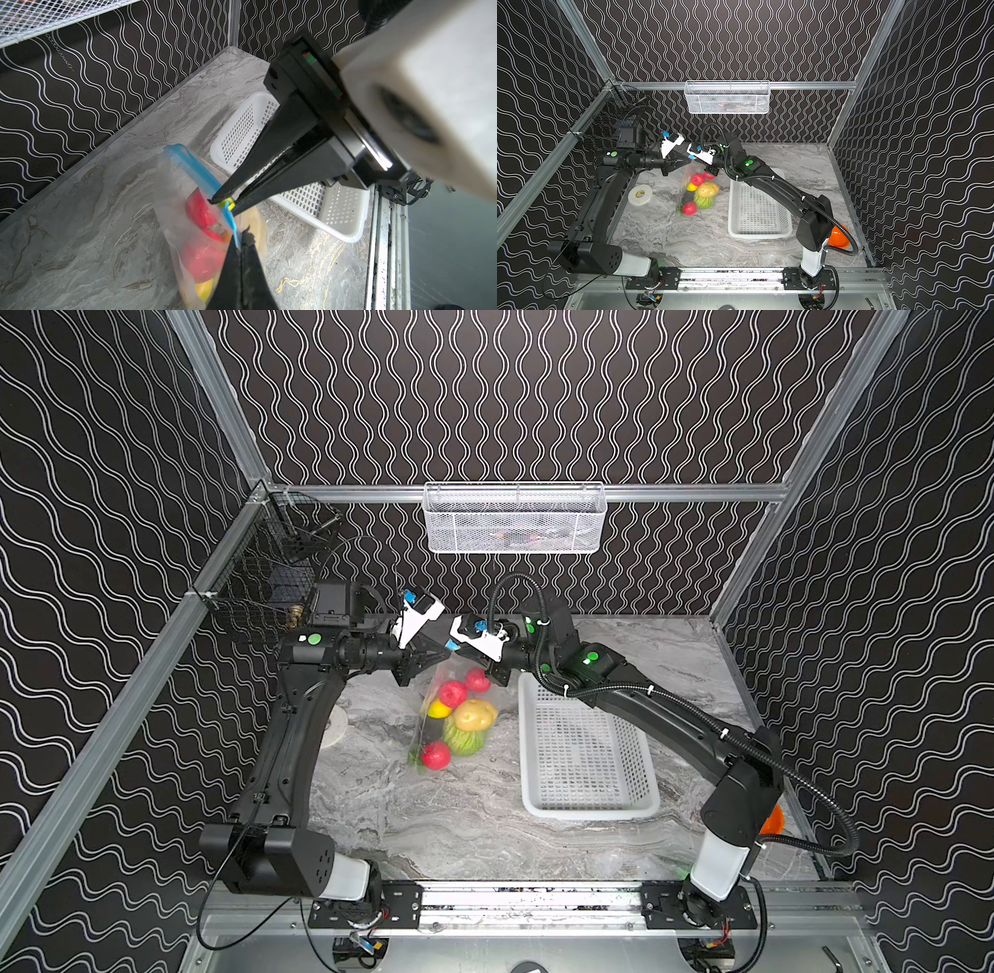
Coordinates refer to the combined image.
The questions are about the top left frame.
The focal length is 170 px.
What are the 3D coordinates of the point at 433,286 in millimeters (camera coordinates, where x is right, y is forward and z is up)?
(421, 389, -297)

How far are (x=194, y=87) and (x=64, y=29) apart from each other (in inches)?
13.62

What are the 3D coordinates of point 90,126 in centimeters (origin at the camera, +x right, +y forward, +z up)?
(-40.6, 45.8, 4.5)

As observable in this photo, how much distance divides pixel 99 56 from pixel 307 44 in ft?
1.672

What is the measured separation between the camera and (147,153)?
0.478m

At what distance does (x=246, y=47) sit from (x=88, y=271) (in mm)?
924

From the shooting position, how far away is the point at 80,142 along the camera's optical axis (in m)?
0.452

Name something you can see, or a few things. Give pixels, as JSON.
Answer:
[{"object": "zip-top bag", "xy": [172, 193]}]

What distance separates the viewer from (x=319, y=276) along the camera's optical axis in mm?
377

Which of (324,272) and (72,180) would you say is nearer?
(324,272)

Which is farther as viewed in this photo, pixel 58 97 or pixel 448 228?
pixel 448 228

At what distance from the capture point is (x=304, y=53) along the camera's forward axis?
10.1 cm

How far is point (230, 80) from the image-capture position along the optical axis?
68.8cm

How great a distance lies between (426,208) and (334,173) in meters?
0.630

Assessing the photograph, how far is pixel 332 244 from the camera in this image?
0.414 m

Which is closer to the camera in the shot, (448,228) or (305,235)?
(305,235)

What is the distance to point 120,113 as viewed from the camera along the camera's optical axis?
1.694 feet

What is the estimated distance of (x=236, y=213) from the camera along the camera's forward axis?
11.0cm
